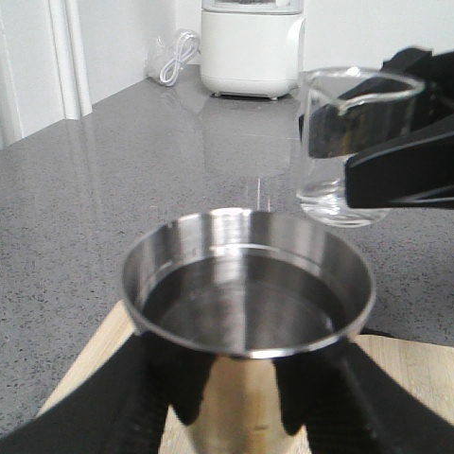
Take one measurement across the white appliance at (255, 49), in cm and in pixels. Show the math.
Real size ≈ 20.5 cm
Edges: (200, 49), (302, 49)
Apparent size = 302 − 200 = 102 px
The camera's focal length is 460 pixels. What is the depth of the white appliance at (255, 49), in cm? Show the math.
Distance from the camera = focal length × real size ÷ apparent size = 460 × 20.5 ÷ 102 = 92.5 cm
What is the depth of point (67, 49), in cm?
76.7
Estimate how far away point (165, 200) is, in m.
0.53
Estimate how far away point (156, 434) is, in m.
0.09
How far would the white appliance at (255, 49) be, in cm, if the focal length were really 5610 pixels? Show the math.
Distance from the camera = focal length × real size ÷ apparent size = 5610 × 20.5 ÷ 102 = 1127.5 cm
